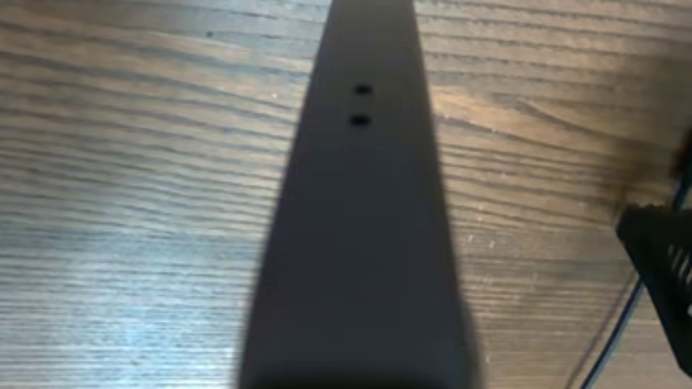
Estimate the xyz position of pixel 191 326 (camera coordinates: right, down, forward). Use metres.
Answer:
(-0.063, 0.054, 0.244)

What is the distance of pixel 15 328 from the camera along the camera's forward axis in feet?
0.724

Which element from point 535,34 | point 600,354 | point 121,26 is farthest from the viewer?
point 600,354

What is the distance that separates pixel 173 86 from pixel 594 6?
0.169m

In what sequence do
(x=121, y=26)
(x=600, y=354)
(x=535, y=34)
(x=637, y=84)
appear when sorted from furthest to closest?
1. (x=600, y=354)
2. (x=637, y=84)
3. (x=535, y=34)
4. (x=121, y=26)

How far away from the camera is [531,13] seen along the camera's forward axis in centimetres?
23.6

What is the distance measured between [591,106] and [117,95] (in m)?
0.194

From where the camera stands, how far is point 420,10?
0.723ft

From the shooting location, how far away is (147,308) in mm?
235

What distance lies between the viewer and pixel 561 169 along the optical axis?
0.273 meters

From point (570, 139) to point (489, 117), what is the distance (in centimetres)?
4.5

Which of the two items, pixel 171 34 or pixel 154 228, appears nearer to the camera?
pixel 171 34

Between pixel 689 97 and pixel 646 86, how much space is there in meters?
0.028

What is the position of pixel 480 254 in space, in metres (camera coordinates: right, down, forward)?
(0.062, 0.028, 0.279)

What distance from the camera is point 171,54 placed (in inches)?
7.85

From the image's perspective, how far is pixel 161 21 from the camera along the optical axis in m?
0.194

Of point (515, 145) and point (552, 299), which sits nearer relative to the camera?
point (515, 145)

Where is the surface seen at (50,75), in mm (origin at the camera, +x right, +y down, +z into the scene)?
(-93, -38, 190)

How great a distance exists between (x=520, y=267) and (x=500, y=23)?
11.9 centimetres

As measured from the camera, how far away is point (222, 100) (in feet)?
0.692

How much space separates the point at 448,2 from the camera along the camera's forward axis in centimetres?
22.4

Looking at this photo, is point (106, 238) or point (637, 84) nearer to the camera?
point (106, 238)

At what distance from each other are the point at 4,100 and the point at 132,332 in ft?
0.326
